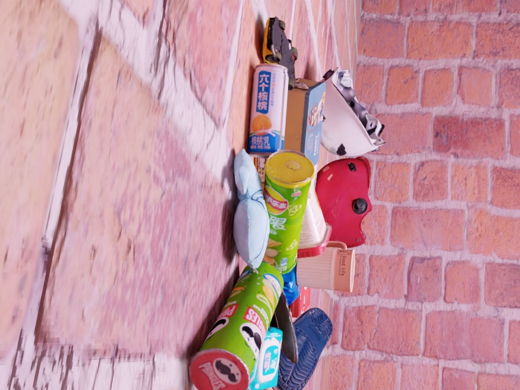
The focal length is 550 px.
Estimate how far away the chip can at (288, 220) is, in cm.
84.6
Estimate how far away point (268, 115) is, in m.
0.789
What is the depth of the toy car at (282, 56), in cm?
88.4
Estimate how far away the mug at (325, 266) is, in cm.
108.2
